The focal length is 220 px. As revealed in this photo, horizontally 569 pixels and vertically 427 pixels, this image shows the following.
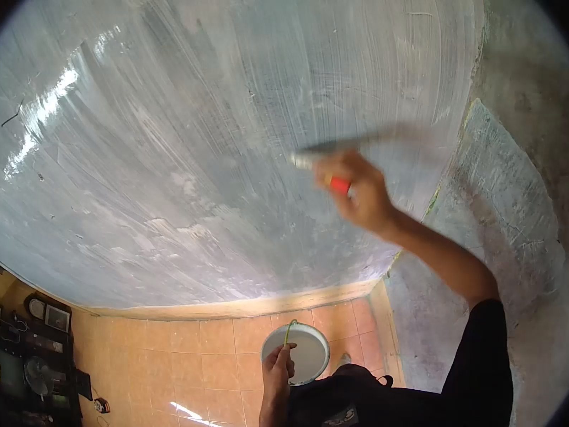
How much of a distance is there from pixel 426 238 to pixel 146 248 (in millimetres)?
717

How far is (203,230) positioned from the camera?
54.5 cm

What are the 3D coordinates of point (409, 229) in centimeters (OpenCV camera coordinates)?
(17.9, 2.2, 27.6)

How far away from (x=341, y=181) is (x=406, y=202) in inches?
16.59

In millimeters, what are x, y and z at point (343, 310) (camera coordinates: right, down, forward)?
(429, 692, 1426)

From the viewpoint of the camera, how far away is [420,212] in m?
0.598

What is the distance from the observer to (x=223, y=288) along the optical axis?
3.038ft

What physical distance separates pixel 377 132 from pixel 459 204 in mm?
309

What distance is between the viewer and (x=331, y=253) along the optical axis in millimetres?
758

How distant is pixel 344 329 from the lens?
4.411 feet

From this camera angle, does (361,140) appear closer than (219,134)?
No

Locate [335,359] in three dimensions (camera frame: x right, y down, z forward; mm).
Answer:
(358, 1004, 1239)

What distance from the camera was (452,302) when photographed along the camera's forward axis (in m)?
0.475

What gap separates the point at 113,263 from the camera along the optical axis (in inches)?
24.56

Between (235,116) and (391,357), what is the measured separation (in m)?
1.450

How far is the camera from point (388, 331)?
108.1 cm

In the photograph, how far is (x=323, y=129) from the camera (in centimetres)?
35.0

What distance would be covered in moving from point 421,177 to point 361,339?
1.291 m

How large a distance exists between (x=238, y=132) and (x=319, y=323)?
1.461 m
